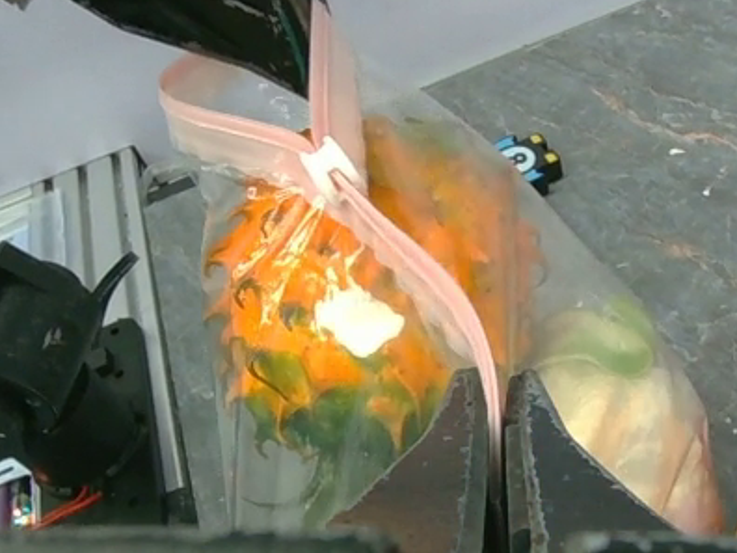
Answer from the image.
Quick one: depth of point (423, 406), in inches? Point (423, 406) sits about 8.0 in away.
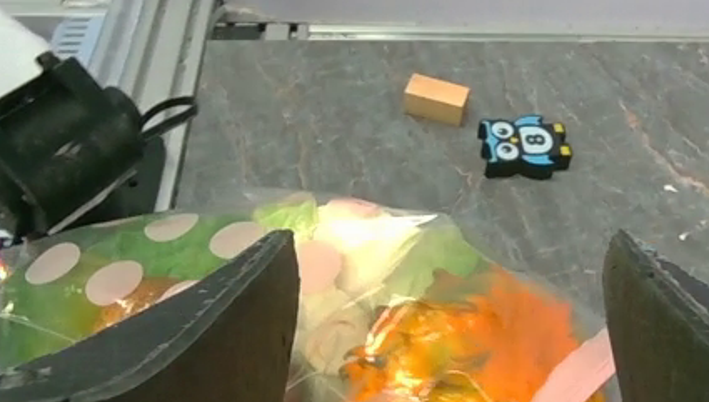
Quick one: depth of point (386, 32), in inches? Point (386, 32) sits about 27.7 in away.
